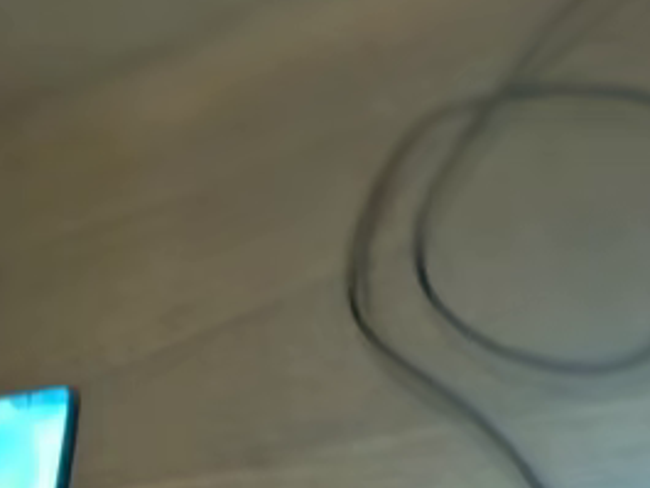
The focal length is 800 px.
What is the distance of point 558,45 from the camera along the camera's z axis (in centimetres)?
51.7

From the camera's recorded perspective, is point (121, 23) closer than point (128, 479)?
No

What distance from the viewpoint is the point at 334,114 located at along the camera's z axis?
1.871 feet

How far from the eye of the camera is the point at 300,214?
0.539 meters

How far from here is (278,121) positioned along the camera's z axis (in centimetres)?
59.0

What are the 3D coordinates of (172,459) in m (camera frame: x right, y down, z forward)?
(-0.094, 0.134, 0.486)

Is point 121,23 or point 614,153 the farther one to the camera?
point 121,23

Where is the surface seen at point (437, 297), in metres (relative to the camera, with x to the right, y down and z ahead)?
(0.066, 0.032, 0.463)

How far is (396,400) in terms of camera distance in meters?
0.443

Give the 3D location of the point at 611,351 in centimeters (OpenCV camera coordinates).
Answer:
(14.9, 5.6, 40.5)

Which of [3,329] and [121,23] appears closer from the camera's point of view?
[3,329]

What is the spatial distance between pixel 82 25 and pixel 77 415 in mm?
326

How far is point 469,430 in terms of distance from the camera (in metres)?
0.416

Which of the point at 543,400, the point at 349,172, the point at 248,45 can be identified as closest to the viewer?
the point at 543,400

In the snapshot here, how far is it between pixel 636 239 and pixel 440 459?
16.0cm

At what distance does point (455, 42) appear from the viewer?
554mm

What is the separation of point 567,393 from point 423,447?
8.2cm

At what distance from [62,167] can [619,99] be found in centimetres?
43.7

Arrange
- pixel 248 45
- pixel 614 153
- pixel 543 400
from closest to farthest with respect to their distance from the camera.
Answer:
pixel 543 400 < pixel 614 153 < pixel 248 45

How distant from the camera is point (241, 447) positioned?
18.49 inches

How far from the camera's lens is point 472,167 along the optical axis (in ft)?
1.633

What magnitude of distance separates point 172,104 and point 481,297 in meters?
0.322

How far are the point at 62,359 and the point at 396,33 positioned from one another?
333 mm
